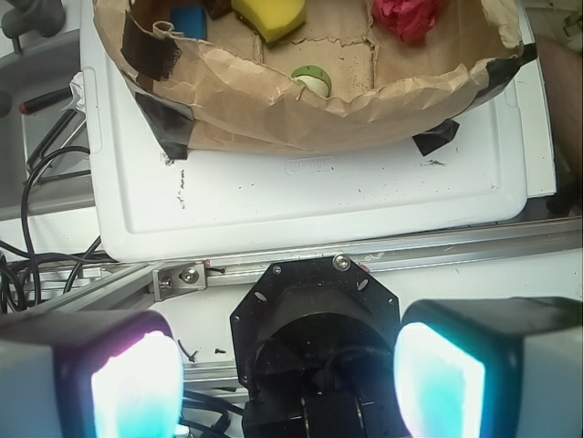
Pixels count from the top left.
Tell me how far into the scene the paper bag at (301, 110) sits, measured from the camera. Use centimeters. 16.0 cm.
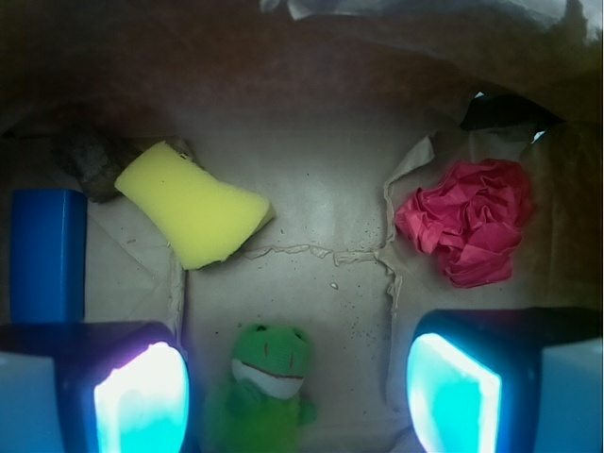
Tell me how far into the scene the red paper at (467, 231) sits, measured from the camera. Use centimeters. 12.5 cm.
